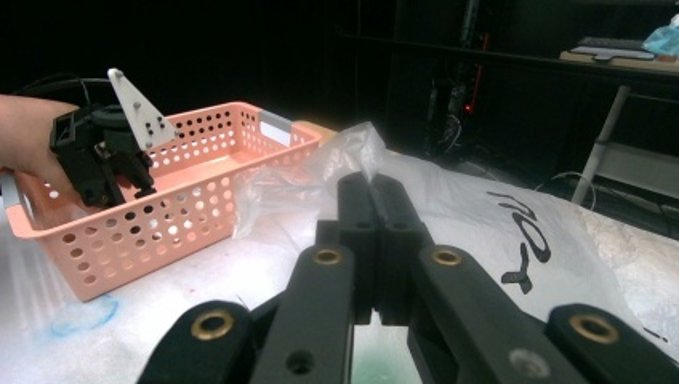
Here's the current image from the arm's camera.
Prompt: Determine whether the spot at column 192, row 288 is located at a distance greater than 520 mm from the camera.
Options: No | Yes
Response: No

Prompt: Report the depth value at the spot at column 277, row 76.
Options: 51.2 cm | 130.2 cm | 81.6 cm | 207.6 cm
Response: 130.2 cm

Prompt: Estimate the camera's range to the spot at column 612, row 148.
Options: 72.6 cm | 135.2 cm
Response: 135.2 cm

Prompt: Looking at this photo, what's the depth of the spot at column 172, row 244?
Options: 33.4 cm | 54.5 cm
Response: 33.4 cm

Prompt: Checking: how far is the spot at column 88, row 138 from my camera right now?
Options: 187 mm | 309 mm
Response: 309 mm

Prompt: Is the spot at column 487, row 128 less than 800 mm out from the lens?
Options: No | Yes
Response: No

